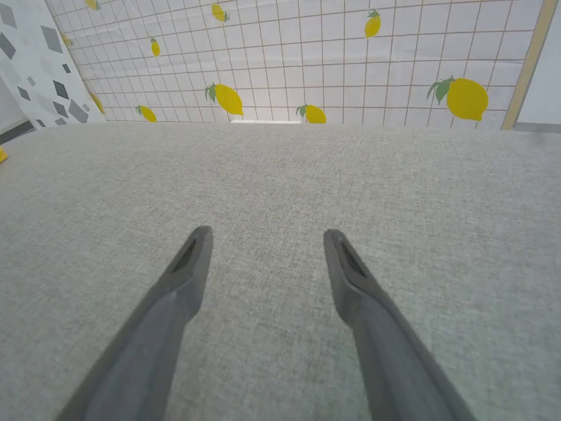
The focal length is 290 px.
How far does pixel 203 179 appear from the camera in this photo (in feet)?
0.661

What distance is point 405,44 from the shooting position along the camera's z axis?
61.6cm

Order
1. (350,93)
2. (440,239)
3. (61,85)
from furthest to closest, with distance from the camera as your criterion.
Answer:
(61,85) → (350,93) → (440,239)

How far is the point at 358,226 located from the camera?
0.147m

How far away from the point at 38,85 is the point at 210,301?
1.453 meters

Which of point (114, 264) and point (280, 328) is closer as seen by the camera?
point (280, 328)

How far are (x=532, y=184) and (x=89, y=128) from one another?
438mm

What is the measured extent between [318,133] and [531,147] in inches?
5.67

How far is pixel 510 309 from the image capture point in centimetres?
10.6

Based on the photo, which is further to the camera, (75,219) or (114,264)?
(75,219)

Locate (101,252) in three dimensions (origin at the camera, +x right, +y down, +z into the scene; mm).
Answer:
(-98, 24, 151)

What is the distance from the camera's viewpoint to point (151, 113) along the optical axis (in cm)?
98.1

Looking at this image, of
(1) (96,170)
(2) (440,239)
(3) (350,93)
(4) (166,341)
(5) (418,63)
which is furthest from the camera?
(3) (350,93)

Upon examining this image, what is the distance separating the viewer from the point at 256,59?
0.740 m

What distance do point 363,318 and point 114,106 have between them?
1.212 m

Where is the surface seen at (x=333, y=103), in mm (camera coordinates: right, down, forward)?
(137, -273, 749)

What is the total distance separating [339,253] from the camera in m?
0.095

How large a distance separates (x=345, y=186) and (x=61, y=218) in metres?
0.188

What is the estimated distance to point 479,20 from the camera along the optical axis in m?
0.552

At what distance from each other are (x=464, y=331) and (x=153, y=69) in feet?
3.294

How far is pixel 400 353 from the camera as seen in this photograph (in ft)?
0.214

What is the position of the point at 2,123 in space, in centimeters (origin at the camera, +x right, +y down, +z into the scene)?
(-158.3, -50.1, 147.5)

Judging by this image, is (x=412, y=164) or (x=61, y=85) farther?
(x=61, y=85)
